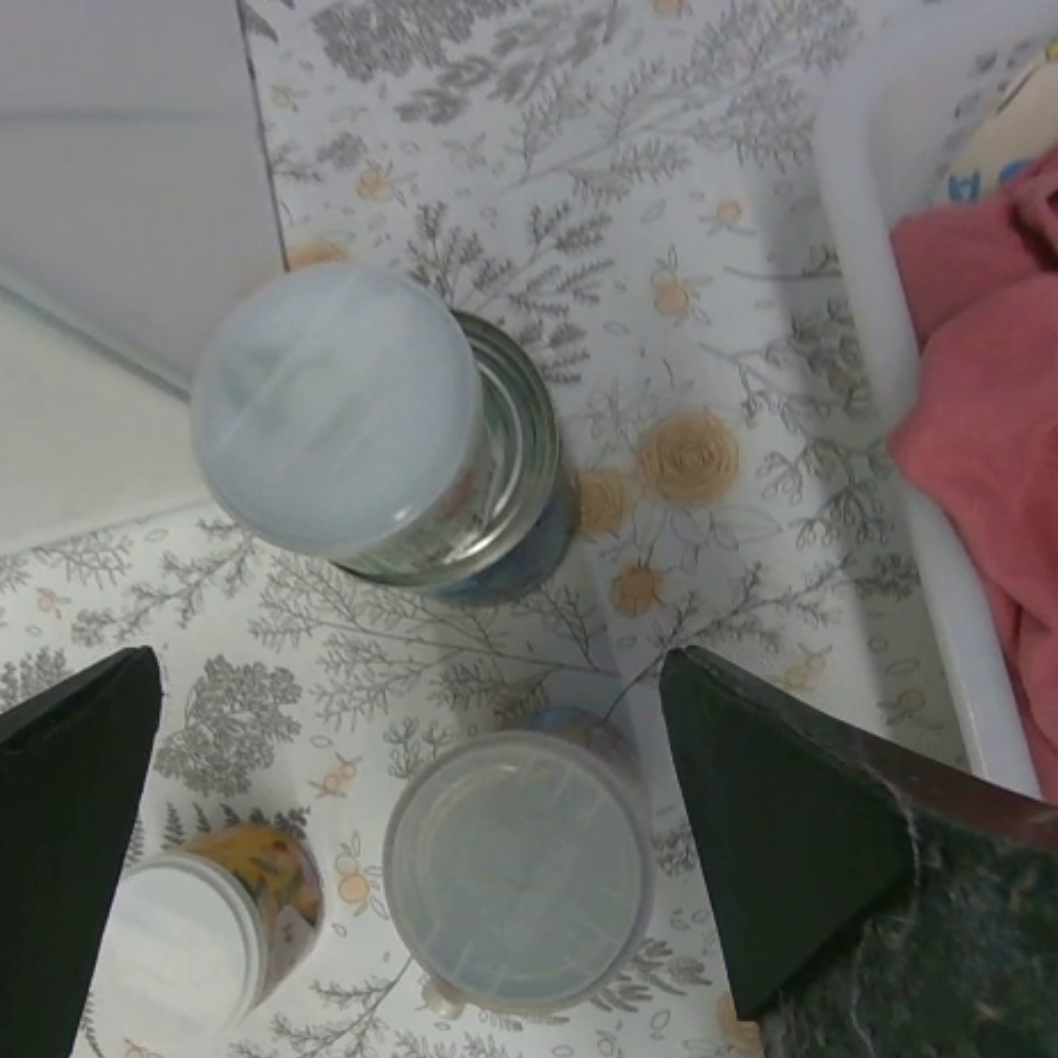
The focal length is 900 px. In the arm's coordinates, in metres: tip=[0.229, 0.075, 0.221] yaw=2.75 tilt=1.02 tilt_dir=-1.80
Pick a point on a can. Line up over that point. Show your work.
Can: pixel (213, 917)
Spot straight below the gripper: (557, 670)
Offset right in the picture: about -0.108 m
Offset up in the picture: about -0.084 m
Picture right, in the arm's axes = (cos(yaw), sin(yaw)) = (cos(2.75), sin(2.75)) = (-0.924, 0.382)
Picture up, in the arm's axes = (-sin(yaw), cos(yaw)) = (-0.382, -0.924)
Move = offset right * picture right + offset up * picture up = -0.108 * (-0.924, 0.382) + (-0.084) * (-0.382, -0.924) = (0.132, 0.036) m
New position = tip + move = (0.229, 0.075) + (0.132, 0.036) = (0.361, 0.111) m
Distance to move = sqrt(0.132^2 + 0.036^2) = 0.137 m
Lined up before the move (within 0.02 m)? 0.137 >= 0.02, so no
